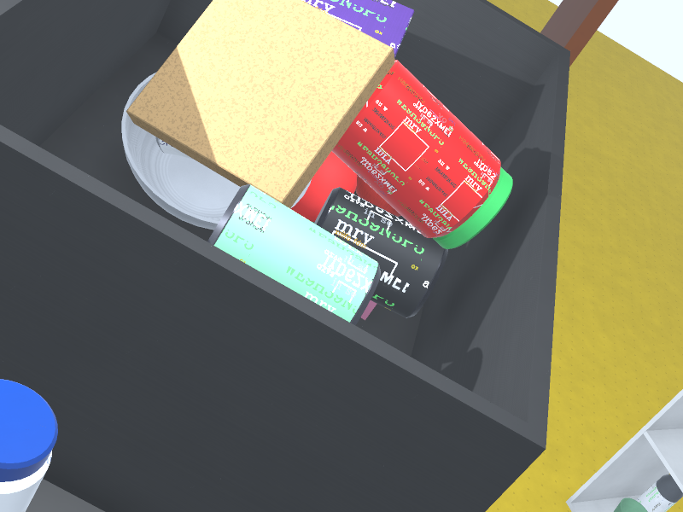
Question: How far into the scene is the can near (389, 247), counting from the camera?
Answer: 33.3 inches

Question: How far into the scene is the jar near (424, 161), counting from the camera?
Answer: 31.2 inches

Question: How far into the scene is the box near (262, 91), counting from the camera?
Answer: 28.5 inches

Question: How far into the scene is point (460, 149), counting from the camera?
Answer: 31.6 inches

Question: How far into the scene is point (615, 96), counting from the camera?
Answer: 181.5 inches

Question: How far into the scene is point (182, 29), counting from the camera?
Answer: 44.1 inches

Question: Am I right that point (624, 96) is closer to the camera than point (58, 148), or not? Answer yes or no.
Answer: No

